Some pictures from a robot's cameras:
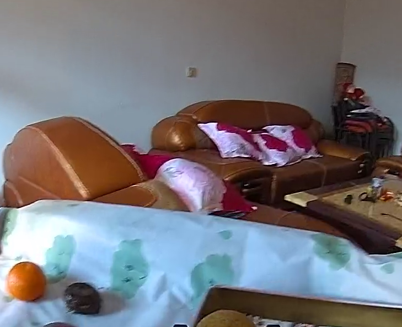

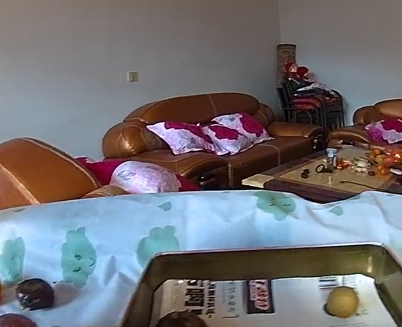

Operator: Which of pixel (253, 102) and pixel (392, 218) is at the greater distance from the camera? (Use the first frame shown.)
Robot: Pixel (253, 102) is further.
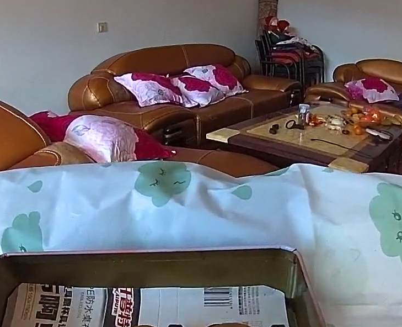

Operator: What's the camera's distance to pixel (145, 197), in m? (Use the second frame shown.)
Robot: 0.36 m, roughly.
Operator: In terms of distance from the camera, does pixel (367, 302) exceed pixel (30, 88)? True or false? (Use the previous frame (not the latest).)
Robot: False
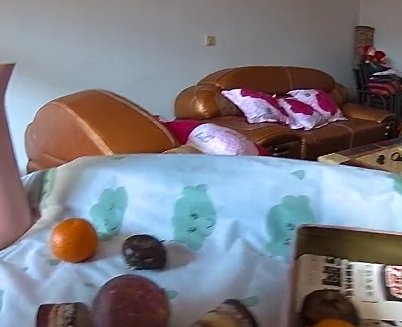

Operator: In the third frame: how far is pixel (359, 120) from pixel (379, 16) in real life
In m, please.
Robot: I get 2.55 m.
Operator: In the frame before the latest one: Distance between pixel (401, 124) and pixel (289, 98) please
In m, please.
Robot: About 1.46 m.
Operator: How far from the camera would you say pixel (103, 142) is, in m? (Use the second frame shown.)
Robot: 2.73 m, roughly.
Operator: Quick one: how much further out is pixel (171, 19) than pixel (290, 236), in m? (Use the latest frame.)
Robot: Roughly 2.32 m farther from the camera.
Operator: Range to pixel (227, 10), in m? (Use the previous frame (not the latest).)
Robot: Looks like 3.83 m.
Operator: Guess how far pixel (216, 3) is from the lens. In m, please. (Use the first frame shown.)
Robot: 2.98 m.
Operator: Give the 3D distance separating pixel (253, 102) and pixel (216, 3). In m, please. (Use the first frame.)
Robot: That's roughly 1.06 m.
